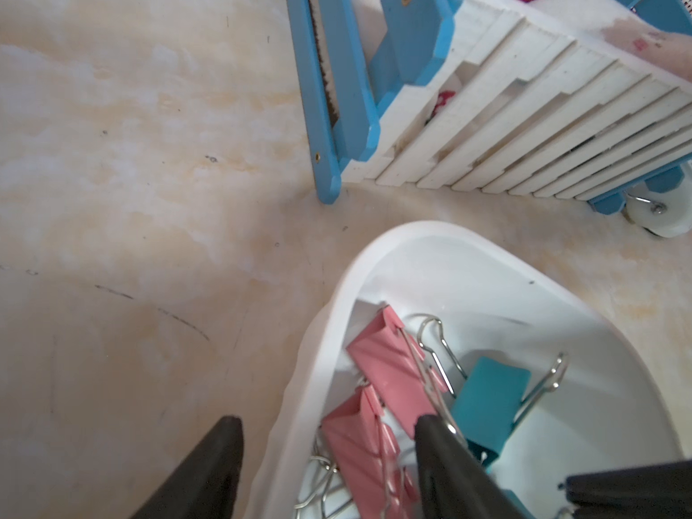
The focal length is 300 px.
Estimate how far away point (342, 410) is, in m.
0.131
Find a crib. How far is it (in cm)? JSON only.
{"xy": [564, 118], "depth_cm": 16.1}
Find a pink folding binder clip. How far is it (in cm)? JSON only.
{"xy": [358, 437], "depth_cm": 12.3}
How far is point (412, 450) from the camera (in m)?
0.139
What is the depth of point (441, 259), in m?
0.120
